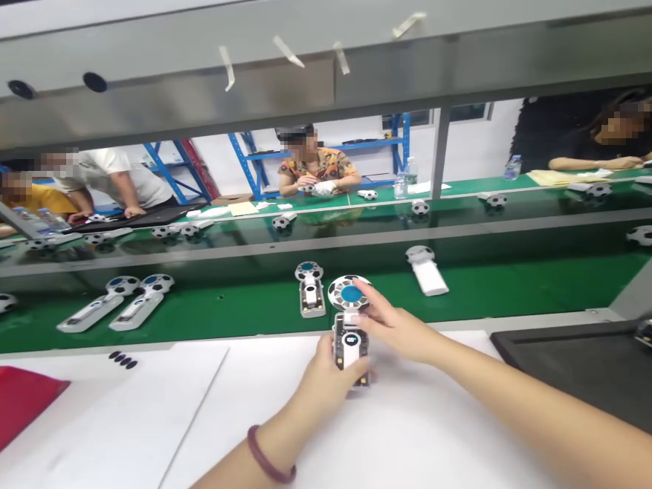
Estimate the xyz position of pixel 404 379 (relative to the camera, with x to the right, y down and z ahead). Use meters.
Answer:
(0.106, 0.242, 0.314)

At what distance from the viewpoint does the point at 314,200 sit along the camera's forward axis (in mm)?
1349

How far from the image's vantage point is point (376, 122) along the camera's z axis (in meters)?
2.885

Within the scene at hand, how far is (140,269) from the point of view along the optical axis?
6.422 feet

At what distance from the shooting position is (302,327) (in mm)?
640

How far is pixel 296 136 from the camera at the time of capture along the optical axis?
121.0 centimetres

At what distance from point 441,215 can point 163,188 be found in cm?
206.1

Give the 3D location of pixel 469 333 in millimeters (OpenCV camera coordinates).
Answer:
(224, 185, 355)

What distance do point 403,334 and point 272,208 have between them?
1177 mm

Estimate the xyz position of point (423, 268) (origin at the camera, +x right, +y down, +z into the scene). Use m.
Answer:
(0.207, 0.068, 0.487)

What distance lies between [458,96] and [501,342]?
997 mm

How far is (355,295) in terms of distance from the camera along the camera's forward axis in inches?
12.10

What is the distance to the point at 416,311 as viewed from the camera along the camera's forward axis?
0.475 m

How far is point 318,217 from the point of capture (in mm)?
1313

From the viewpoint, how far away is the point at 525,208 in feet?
4.841
